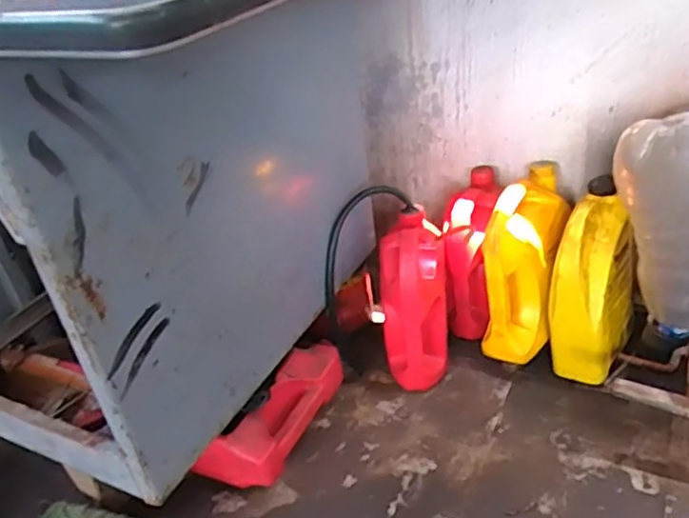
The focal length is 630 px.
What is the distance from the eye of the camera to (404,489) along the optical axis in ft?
3.235

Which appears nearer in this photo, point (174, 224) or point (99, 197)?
point (99, 197)

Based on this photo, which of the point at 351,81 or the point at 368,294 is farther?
the point at 368,294

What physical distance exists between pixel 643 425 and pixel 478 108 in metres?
0.614

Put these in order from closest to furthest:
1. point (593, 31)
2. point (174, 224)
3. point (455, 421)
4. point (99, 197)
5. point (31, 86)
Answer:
point (31, 86) < point (99, 197) < point (174, 224) < point (593, 31) < point (455, 421)

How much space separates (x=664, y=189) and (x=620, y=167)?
0.080m

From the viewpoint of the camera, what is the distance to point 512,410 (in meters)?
1.089

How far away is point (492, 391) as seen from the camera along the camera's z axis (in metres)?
1.129

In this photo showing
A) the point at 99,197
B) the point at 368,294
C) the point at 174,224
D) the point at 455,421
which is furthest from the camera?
the point at 368,294

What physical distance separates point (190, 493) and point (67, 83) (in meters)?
0.700

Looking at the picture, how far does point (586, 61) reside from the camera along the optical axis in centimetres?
101.9

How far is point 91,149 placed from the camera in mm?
609

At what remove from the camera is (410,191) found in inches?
52.08

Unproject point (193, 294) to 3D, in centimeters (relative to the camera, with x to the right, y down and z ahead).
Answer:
(-18.9, 4.5, 79.0)

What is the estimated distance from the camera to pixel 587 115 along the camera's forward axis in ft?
3.512

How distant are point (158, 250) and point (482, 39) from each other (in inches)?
26.68

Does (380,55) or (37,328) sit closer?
(37,328)

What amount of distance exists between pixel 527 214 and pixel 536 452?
1.313 feet

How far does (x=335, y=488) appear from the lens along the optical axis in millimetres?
1003

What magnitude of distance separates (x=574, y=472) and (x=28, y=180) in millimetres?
859

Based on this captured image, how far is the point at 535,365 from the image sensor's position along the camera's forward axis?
46.00 inches

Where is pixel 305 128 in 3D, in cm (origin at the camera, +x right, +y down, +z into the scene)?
(-6.6, -21.8, 105.0)

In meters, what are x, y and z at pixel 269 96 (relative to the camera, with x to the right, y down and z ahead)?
(-0.106, -0.231, 0.900)
